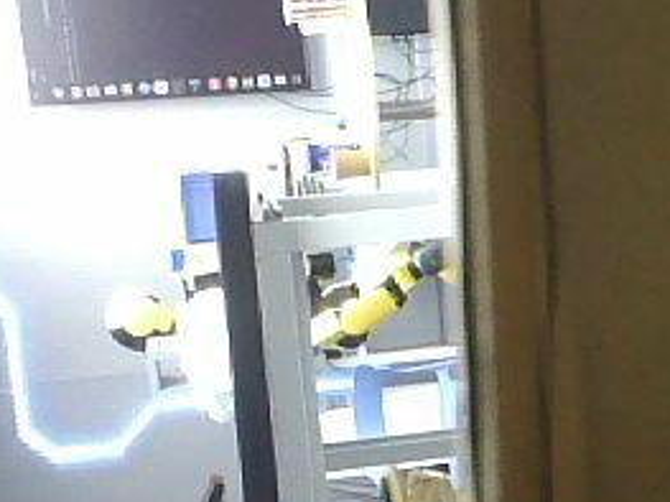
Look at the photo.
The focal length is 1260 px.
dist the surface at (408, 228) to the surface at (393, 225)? 0.03 m
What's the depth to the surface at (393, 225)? 2.04 m
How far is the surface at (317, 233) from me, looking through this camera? 1.97 m
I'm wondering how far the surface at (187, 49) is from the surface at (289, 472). 3.49 m
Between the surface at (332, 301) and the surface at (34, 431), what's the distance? 2.16 m
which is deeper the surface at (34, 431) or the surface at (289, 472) the surface at (34, 431)
